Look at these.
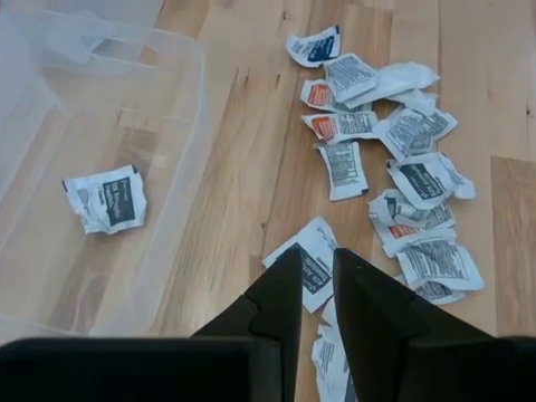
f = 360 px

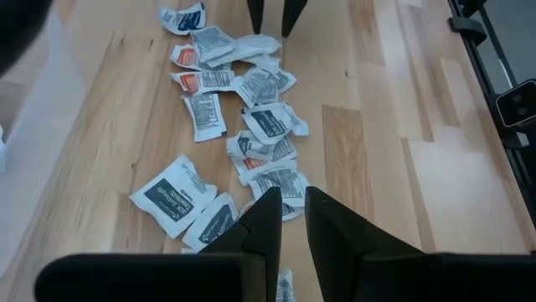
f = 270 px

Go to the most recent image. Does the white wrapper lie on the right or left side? Left
